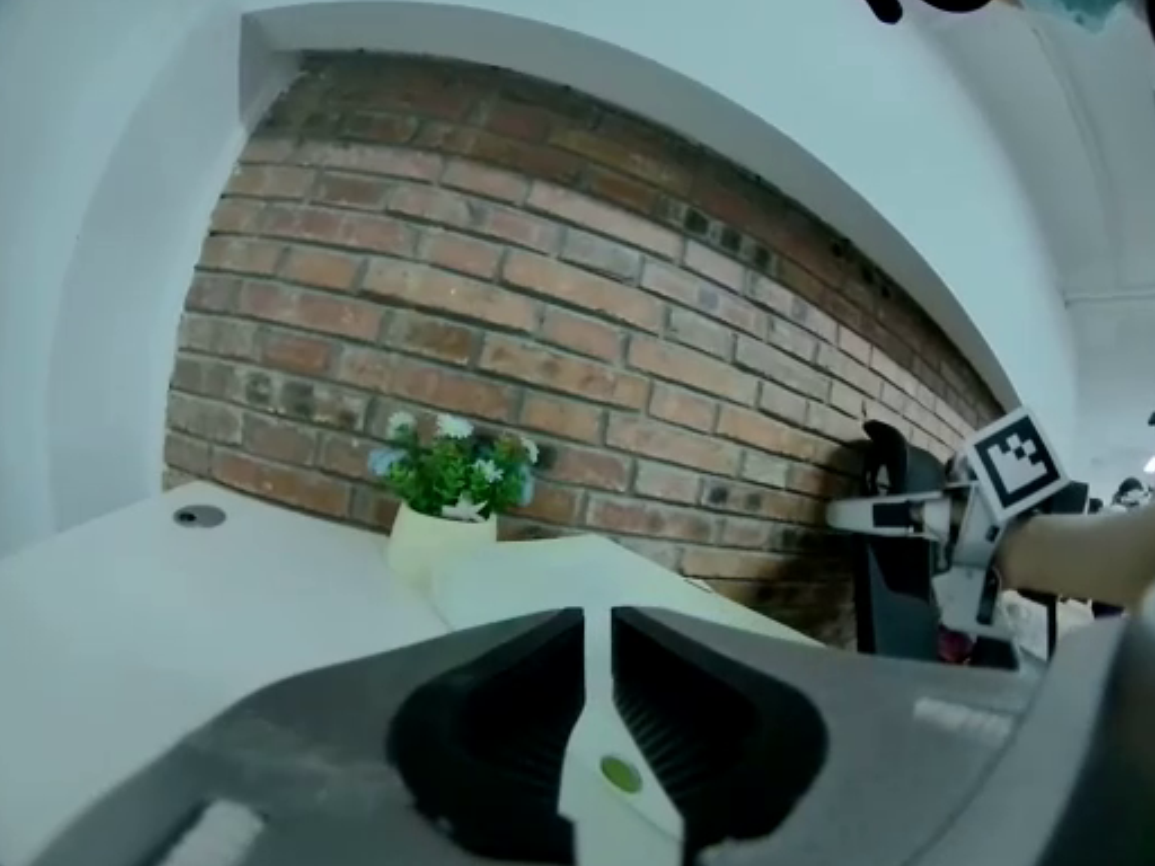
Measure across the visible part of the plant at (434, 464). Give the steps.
Physical size ≈ 18.9 cm
Opposite edges: (372, 456), (532, 478)
Apparent size = √((532 - 372)² + (478 - 456)²) = 162 px
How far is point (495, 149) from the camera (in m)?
0.39
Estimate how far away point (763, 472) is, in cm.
54.5
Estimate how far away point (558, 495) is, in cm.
46.2
